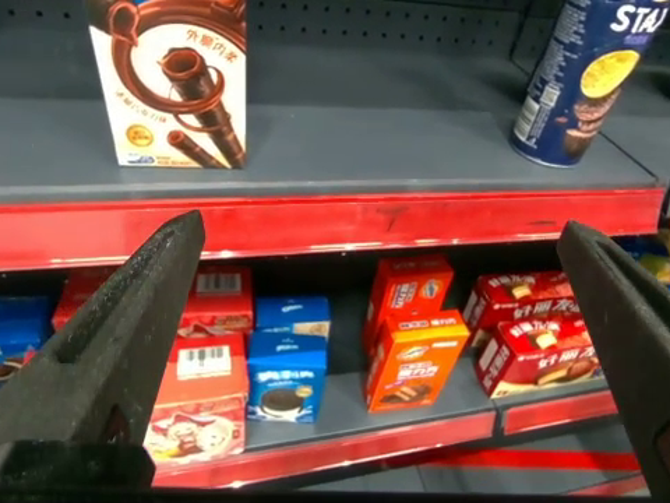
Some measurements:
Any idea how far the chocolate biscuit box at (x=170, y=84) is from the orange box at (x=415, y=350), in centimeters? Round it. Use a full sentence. The distance separating the chocolate biscuit box at (x=170, y=84) and the orange box at (x=415, y=350) is roughly 42 cm.
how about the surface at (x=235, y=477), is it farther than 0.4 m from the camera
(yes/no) yes
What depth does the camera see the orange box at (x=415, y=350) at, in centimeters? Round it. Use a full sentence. Along the camera's viewing axis, the orange box at (x=415, y=350) is 57 cm out.
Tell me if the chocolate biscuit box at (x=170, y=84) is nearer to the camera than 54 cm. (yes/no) yes
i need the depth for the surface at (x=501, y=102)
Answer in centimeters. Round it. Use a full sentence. The camera sees the surface at (x=501, y=102) at a depth of 49 cm.
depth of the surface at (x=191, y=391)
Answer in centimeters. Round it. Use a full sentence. The surface at (x=191, y=391) has a depth from the camera of 49 cm.
